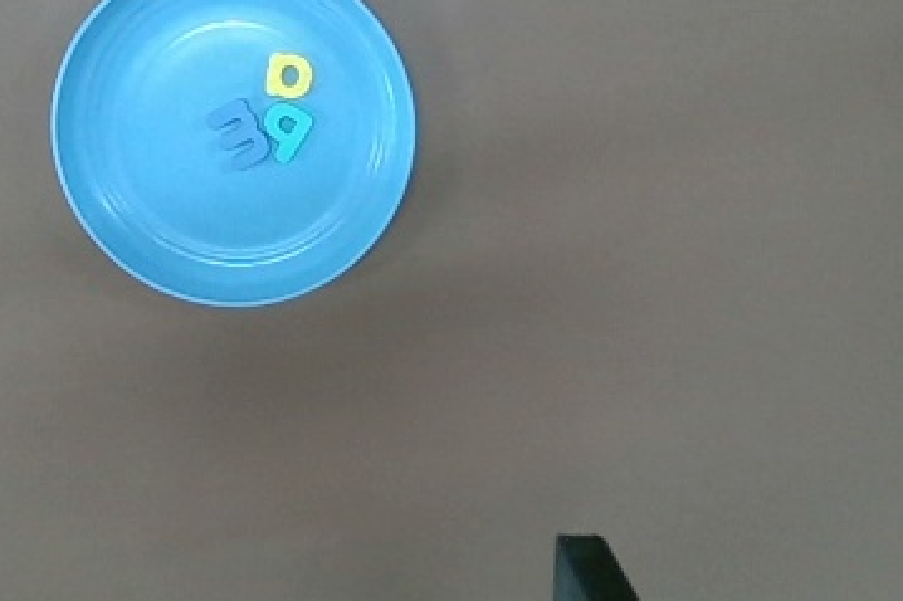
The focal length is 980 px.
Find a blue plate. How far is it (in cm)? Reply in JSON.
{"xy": [232, 109], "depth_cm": 54.4}
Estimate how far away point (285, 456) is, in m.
0.594
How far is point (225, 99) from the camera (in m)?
0.543
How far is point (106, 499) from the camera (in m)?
0.595
